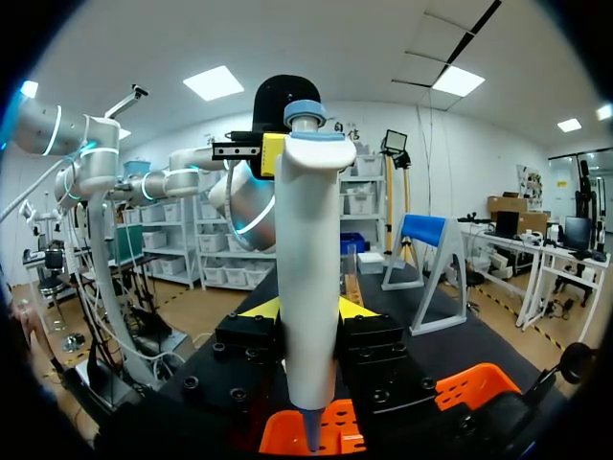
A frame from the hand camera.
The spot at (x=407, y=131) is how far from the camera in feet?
8.2 ft
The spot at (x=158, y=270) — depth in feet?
8.3 ft
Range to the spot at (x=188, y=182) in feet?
2.2 ft
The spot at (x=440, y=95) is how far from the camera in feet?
6.6 ft
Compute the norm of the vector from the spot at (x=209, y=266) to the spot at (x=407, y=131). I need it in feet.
11.2 ft
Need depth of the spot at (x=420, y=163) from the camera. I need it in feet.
8.3 ft
